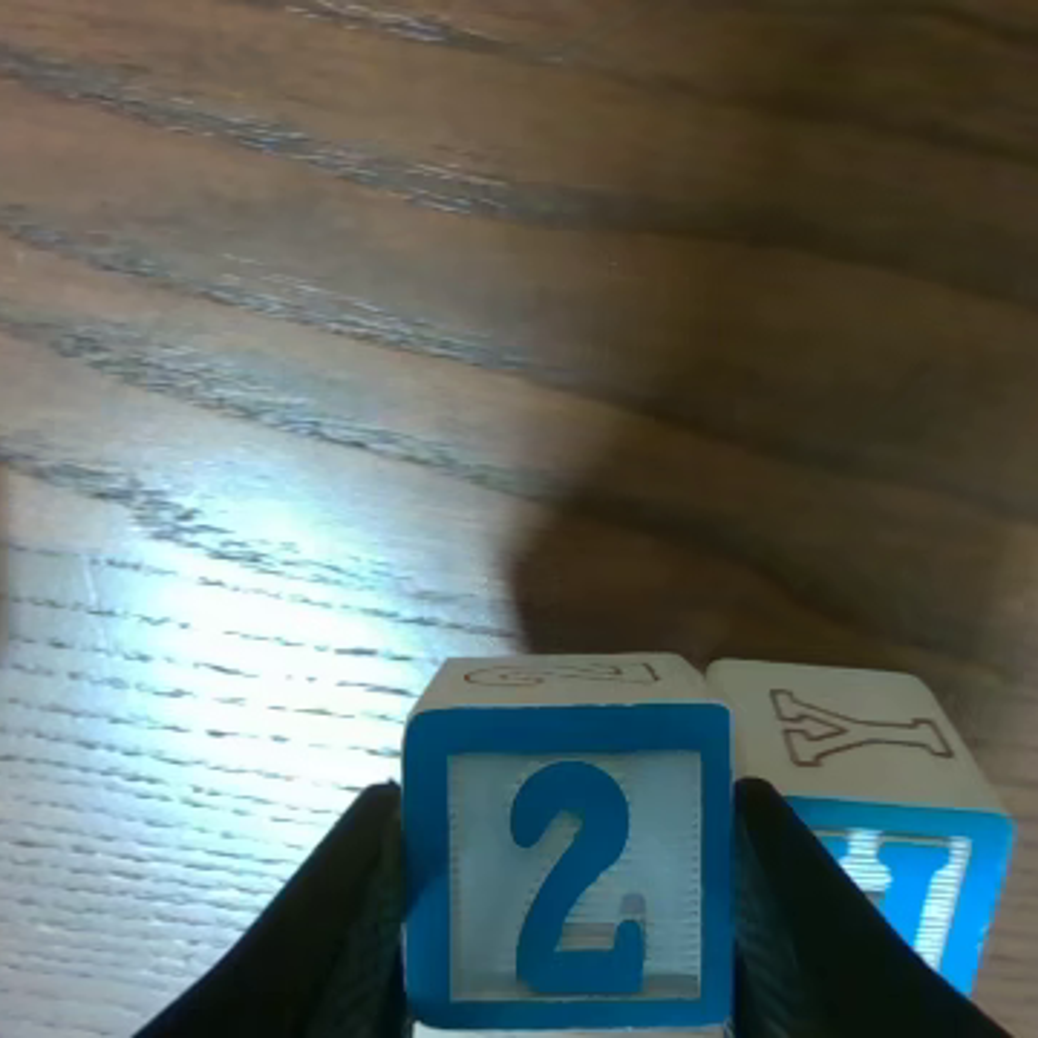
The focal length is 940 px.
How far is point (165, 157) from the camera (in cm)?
11.0
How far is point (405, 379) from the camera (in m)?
0.117
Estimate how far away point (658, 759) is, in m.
0.081
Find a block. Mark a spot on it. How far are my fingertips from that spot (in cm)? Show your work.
Where the fingertips would meet: at (551, 858), depth ≈ 9.5 cm
Block: at (566, 748), depth ≈ 8.1 cm
Ahead = object depth − fingertip depth = 8.1 − 9.5 = -1.4 cm
Right of the fingertips ≈ 0.1 cm
Down from the fingertips ≈ -1.5 cm
Straight-line distance = √(ahead² + right² + down²) = √((-1.4)² + 0.1² + (-1.5)²) = 2.1 cm
